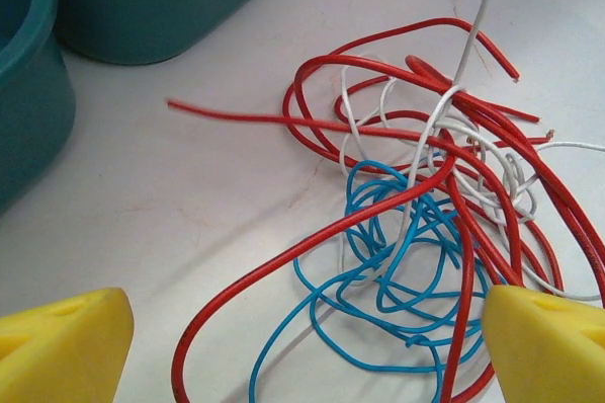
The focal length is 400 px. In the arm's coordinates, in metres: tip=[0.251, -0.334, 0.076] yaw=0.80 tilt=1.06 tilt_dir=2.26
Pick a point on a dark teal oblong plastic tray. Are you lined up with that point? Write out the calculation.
Dark teal oblong plastic tray: pixel (23, 89)
Going straight down, the gripper lands at: (274, 350)
Offset right in the picture ≈ -0.085 m
Offset up in the picture ≈ 0.060 m
Picture right, in the arm's axes = (cos(yaw), sin(yaw)) = (cos(0.80), sin(0.80)) = (0.697, 0.717)
Picture up, in the arm's axes = (-sin(yaw), cos(yaw)) = (-0.717, 0.697)
Move = offset right × picture right + offset up × picture up = -0.085 × (0.697, 0.717) + 0.060 × (-0.717, 0.697) = (-0.102, -0.019) m
New position = tip + move = (0.251, -0.334) + (-0.102, -0.019) = (0.149, -0.353) m
Distance to move = √((-0.102)² + (-0.019)²) = 0.104 m
Lined up (within 0.02 m)? 0.104 ≥ 0.02, so no
